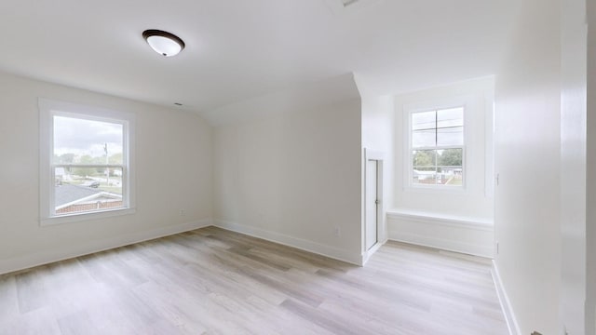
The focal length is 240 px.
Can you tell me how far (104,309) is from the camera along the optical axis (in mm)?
2197

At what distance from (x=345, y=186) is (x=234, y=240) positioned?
2.22 meters

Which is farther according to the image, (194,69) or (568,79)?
(194,69)

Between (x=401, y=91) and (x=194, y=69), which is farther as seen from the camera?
(x=401, y=91)

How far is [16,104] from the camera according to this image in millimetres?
3033

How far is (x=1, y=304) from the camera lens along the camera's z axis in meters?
2.25

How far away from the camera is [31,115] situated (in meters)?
3.14

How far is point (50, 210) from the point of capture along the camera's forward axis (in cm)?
330

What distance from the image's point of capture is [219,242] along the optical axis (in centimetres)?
406

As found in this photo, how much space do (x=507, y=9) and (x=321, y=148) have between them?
2.35 metres

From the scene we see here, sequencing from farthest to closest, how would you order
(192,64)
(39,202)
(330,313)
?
(39,202)
(192,64)
(330,313)

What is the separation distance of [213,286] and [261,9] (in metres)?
2.72

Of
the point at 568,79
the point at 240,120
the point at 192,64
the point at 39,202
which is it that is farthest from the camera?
the point at 240,120

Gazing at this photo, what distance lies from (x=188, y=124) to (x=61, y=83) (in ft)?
6.31

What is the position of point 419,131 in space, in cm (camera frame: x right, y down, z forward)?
(226, -67, 441)

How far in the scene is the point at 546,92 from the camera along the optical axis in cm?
122

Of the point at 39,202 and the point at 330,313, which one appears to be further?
the point at 39,202

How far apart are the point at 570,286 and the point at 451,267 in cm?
326

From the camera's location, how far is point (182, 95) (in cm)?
381

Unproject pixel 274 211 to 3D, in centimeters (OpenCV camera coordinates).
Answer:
(-42, 78, 418)

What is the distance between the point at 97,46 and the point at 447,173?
5092mm

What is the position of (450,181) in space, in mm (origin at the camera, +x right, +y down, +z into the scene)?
(2665, 253, 4148)

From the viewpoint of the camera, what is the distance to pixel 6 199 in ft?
9.75
